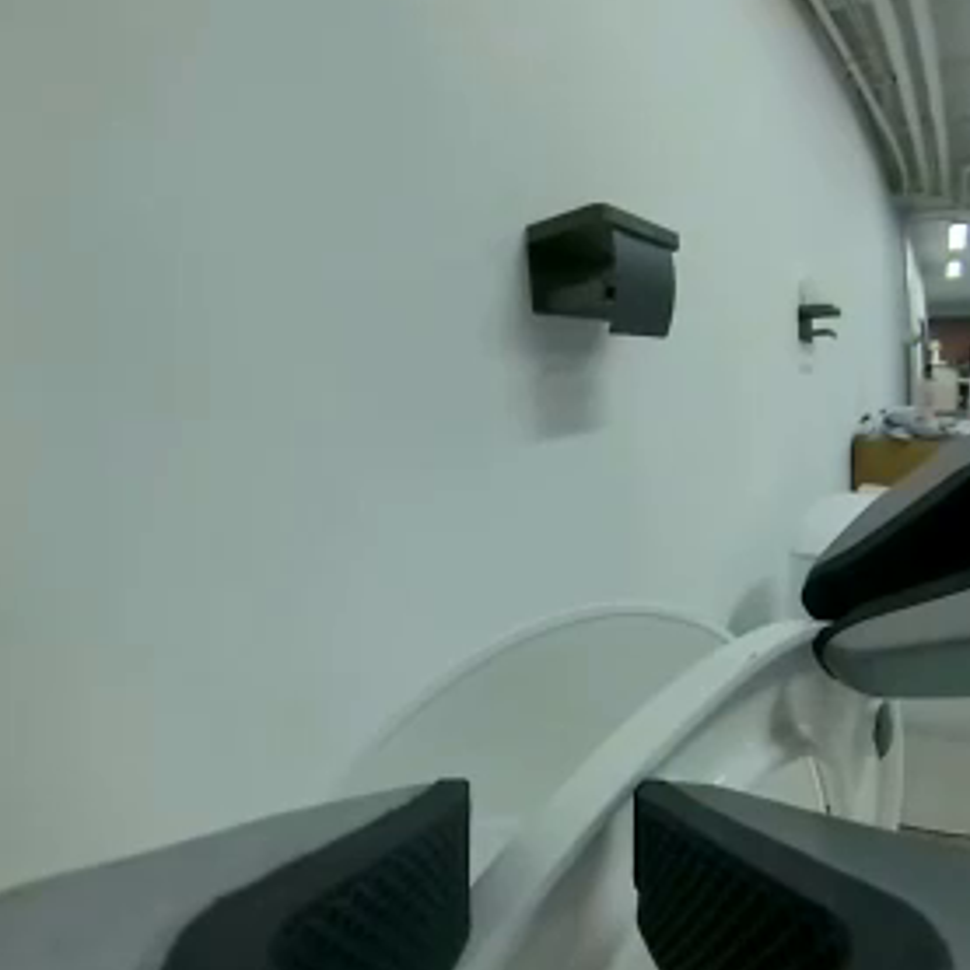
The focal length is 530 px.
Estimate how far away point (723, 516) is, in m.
1.025
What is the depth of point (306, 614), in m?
0.407
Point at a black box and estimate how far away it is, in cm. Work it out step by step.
Position in the image: (604, 267)
Opposite edges: (597, 321), (604, 205)
Apparent span = √((604 − 597)² + (321 − 205)²) = 116 px
True span ≈ 11.9 cm
Depth = focal length × true span / apparent span = 530 × 11.9 / 116 = 54.4 cm
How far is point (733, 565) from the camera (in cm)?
109.4
